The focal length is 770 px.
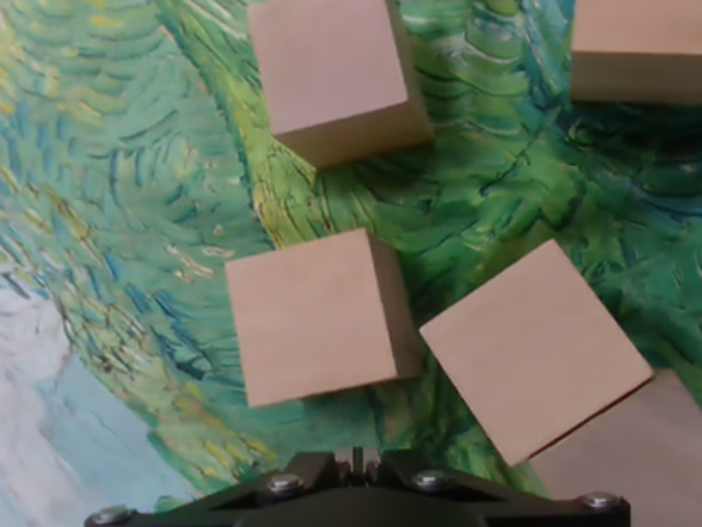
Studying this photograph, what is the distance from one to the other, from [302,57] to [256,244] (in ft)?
0.316

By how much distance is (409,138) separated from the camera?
13.46 inches

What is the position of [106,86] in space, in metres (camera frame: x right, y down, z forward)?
(-0.126, -0.091, 0.398)

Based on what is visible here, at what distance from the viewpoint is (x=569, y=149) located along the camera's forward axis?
333mm

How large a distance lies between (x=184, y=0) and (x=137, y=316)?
16.1 centimetres

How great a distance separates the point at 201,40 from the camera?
1.273 ft

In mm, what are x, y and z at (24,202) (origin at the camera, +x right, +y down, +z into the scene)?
(-169, -32, 403)

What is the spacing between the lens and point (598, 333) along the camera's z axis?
0.883ft

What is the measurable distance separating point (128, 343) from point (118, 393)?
0.079 ft

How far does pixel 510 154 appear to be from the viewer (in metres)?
0.341

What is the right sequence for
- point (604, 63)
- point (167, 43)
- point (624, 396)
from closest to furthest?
point (624, 396) → point (604, 63) → point (167, 43)

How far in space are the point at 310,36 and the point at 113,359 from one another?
0.184 m

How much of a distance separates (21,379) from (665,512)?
0.302m

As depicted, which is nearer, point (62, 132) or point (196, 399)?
point (196, 399)

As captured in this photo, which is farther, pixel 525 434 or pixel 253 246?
pixel 253 246

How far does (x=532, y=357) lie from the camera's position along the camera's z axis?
0.899ft

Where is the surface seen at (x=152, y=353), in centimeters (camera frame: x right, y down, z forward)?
(-9.5, 4.3, 37.4)

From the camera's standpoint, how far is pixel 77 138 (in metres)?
0.399

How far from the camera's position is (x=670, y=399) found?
0.856ft

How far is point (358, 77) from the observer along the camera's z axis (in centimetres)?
30.2

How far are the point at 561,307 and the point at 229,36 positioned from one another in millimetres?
218

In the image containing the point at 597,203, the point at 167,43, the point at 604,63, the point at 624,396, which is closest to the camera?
the point at 624,396

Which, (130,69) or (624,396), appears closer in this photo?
(624,396)
